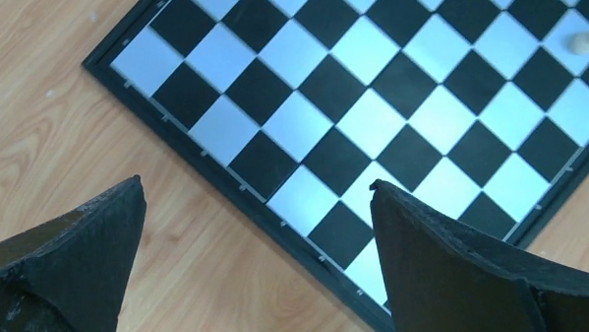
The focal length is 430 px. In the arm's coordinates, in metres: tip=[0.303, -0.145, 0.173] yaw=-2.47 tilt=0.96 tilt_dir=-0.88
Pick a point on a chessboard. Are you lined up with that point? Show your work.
Chessboard: at (338, 55)
Going straight down, the gripper lands at: (262, 177)
Gap right in the image: about 0.052 m
Gap up in the image: about 0.084 m
Image right, in the arm's axes = (cos(yaw), sin(yaw)) = (cos(-2.47), sin(-2.47)) = (-0.783, -0.622)
Image up, in the arm's axes = (-sin(yaw), cos(yaw)) = (0.622, -0.783)
Move = gap right * image right + gap up * image up = 0.052 * (-0.783, -0.622) + 0.084 * (0.622, -0.783) = (0.012, -0.098) m
Goal = tip + move = (0.303, -0.145) + (0.012, -0.098) = (0.315, -0.243) m
Distance to move = sqrt(0.012^2 + (-0.098)^2) = 0.099 m
Lined up (within 0.02 m)? 0.099 >= 0.02, so no
